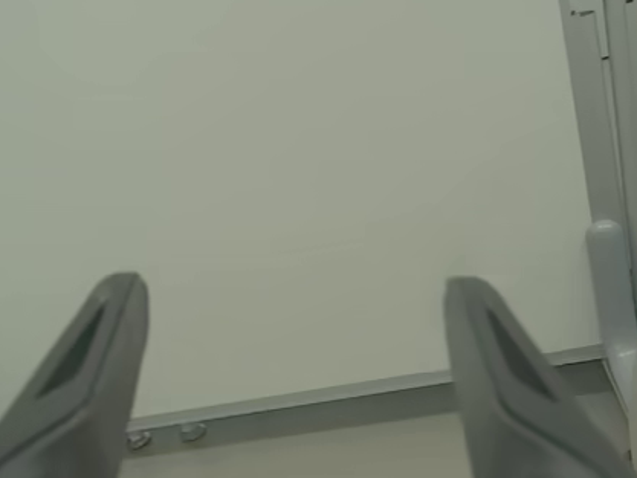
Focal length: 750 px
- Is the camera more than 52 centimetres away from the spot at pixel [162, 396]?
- Yes
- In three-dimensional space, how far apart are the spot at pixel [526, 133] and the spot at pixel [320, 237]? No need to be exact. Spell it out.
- Twenty-six centimetres
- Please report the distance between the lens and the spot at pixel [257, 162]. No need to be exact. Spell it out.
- Eighty-six centimetres
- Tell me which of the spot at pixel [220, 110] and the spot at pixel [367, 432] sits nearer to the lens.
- The spot at pixel [220, 110]
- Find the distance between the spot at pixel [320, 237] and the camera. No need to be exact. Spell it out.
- Eighty-nine centimetres
